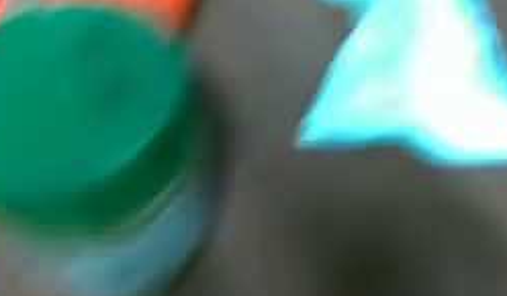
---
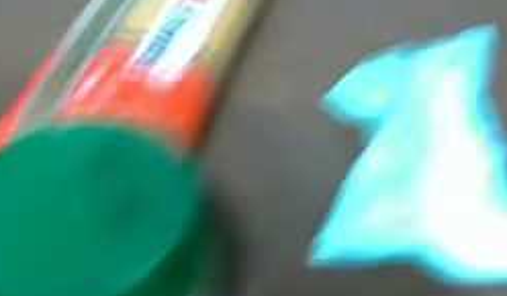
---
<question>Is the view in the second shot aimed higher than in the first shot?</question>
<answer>yes</answer>
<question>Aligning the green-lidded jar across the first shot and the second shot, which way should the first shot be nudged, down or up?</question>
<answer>down</answer>
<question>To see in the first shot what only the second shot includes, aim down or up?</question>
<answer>up</answer>
